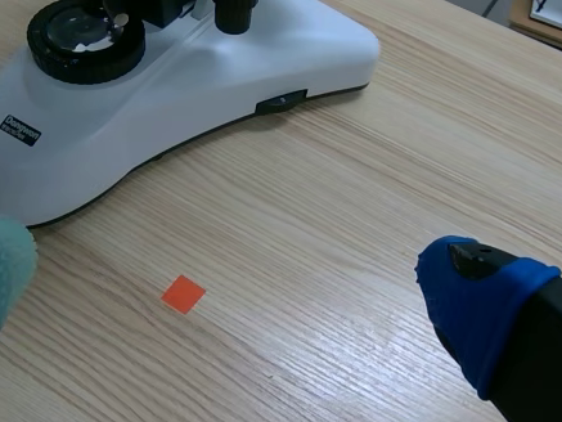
I'd like the distance from the camera to pixel (124, 299). 0.289 m
Find the depth of pixel (179, 62). 0.303 m
distance camera pixel (39, 146) 0.272 m
Can you tell how far pixel (62, 76) is from the camera? 0.273 m
What's the camera's distance to pixel (149, 384)? 0.265 m
Depth of pixel (538, 25) from the viewer? 1.065 m
How far is pixel (73, 75) from where the picture was taken? 0.272 m
